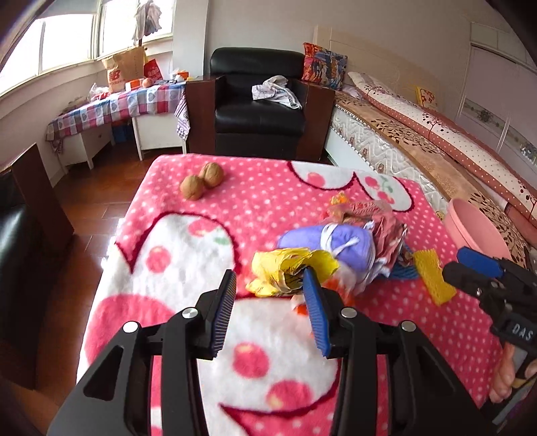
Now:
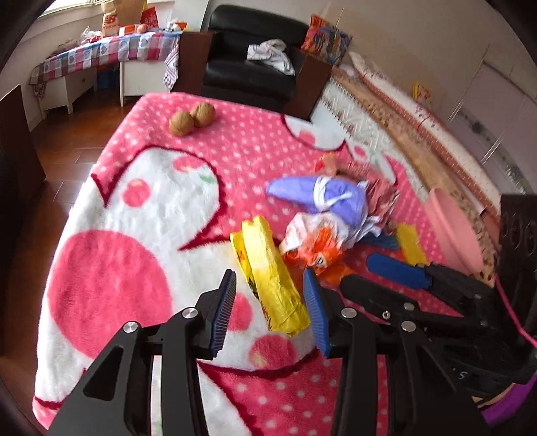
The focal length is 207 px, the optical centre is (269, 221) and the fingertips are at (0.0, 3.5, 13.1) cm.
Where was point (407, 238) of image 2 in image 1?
[427, 265]
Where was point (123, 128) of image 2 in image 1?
[139, 196]
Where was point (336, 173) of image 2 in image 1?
[343, 218]
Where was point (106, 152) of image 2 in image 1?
[126, 221]
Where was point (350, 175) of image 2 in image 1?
[357, 216]
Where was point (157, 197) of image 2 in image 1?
[177, 263]
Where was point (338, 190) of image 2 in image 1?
[343, 237]
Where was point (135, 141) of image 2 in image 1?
[151, 209]
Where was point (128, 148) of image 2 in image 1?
[146, 215]
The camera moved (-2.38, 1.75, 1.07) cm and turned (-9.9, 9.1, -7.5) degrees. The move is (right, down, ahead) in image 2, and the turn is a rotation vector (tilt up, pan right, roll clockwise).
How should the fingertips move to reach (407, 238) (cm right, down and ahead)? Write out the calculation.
Same point in image 1: (427, 265)
Lens distortion: too large to triangulate
Estimated depth ≈ 23.1 cm
Right of the camera ≈ 18.6 cm
Down from the camera ≈ 2.4 cm
Offset = (right, down, depth) − fingertips = (18.6, 2.4, 23.1) − (0.0, 3.5, 13.1) = (18.6, -1.1, 10.0) cm
Between the fingers? no
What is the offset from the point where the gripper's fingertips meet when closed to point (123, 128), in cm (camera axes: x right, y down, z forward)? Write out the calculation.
Same point in image 1: (139, 196)
Lens distortion: too large to triangulate
Estimated depth ≈ 19.1 cm
Right of the camera ≈ -18.2 cm
Down from the camera ≈ -11.5 cm
Offset = (right, down, depth) − fingertips = (-18.2, -11.5, 19.1) − (0.0, 3.5, 13.1) = (-18.2, -15.0, 6.0) cm
Between the fingers? no
